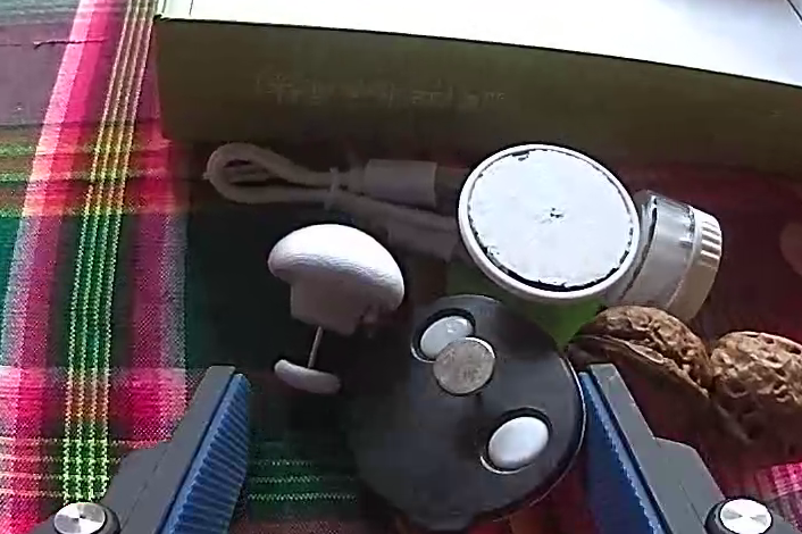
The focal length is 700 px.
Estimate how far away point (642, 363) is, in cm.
12.2
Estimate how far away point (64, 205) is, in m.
0.143
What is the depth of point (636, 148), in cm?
17.6
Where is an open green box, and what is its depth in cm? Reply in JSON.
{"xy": [503, 102], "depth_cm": 15.7}
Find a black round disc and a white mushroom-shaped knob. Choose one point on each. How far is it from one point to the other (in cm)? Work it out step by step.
Black round disc: at (469, 420), depth ~ 11.0 cm
White mushroom-shaped knob: at (335, 273), depth ~ 12.4 cm
Gap in the image plane ~ 3.3 cm
Depth gap = 12.4 - 11.0 = 1.4 cm
Total distance = sqrt(gap in the image plane**2 + depth gap**2) = sqrt(3.3**2 + 1.4**2) = 3.6 cm
